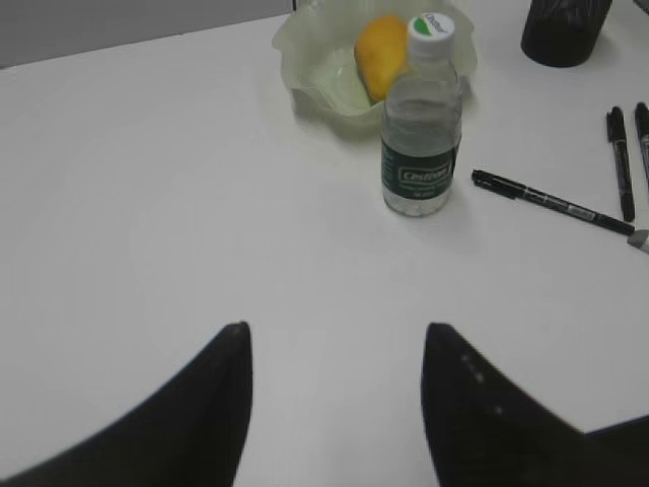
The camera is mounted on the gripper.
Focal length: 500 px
For this image, determine the depth of the spot at 640,309. Give it in centimetres. 37.7
What's the range from the camera to the spot at 233,21? Give it in centimetres. 64.9
Is the spot at 126,429 more remote from the camera than the spot at 398,372? Yes or no? No
Does the camera see the spot at 452,471 from a shorter distance than the spot at 357,471? Yes or no? Yes
is the spot at 118,396 further away than 20cm from cam
Yes or no? Yes
How far apart are the spot at 118,396 and the spot at 233,21 in real space, point to point? Give it in centimetres. 48.1
What distance separates the spot at 398,372 from the spot at 640,309? Give it in centimetres. 19.0
